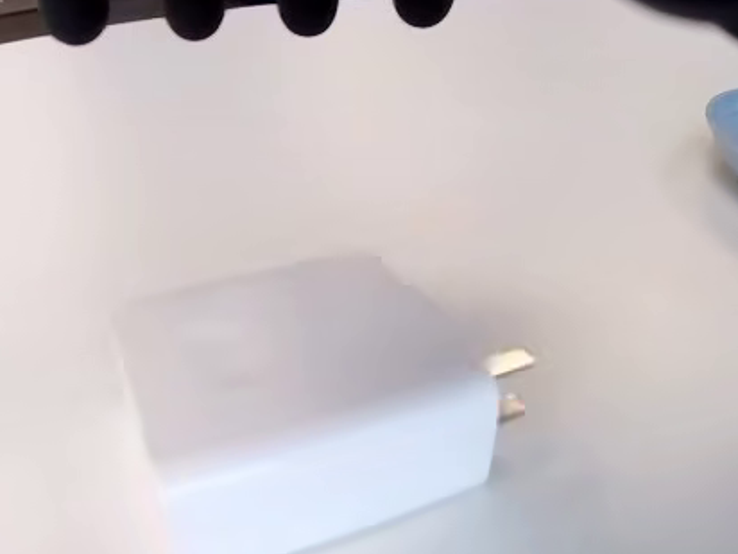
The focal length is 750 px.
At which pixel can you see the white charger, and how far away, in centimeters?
(305, 409), 12.2 centimeters

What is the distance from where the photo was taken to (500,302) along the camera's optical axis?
201 mm

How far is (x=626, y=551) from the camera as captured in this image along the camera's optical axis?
0.126 metres

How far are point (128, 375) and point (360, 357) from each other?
4.2cm

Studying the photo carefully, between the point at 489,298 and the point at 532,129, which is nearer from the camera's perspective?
the point at 489,298

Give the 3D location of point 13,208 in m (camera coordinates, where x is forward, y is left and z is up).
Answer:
(0.258, 0.133, 0.025)

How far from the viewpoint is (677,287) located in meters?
0.205

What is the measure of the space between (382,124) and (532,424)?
20.1 cm

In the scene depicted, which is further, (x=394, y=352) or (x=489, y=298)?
(x=489, y=298)

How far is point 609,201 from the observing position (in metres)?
0.258

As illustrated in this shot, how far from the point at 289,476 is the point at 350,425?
0.013m

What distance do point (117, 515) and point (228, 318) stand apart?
4.5 centimetres

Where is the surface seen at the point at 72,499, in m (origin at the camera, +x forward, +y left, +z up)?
(0.137, 0.059, -0.046)

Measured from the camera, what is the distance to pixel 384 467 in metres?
0.125

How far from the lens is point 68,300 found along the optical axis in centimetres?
20.2

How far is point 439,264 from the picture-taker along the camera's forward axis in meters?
0.221

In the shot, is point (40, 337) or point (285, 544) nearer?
point (285, 544)

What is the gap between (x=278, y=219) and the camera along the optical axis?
0.811 feet
